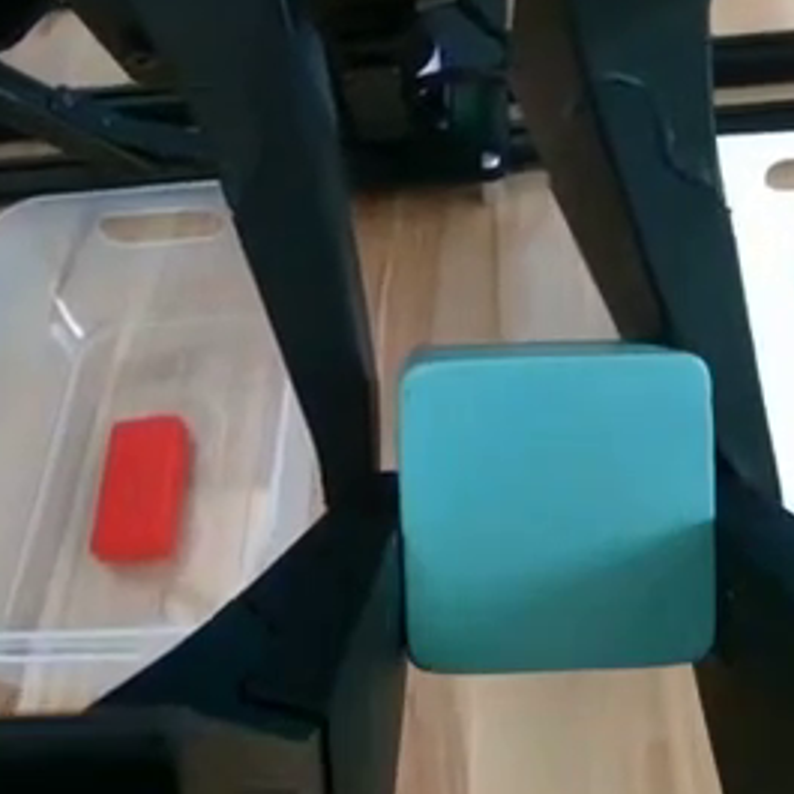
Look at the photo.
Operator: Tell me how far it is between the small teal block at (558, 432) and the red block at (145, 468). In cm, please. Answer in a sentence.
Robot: A string stretched from the small teal block at (558, 432) to the red block at (145, 468) would measure 34.9 centimetres.
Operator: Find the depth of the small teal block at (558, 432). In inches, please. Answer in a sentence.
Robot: The small teal block at (558, 432) lies at roughly 3.7 inches from the camera.
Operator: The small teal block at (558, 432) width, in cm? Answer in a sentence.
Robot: The estimated width of the small teal block at (558, 432) is 2.9 centimetres.
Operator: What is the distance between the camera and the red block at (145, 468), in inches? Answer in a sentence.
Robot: The distance between the lens and the red block at (145, 468) is 16.2 inches.
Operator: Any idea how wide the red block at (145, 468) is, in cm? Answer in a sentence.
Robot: The true width of the red block at (145, 468) is 3.7 centimetres.
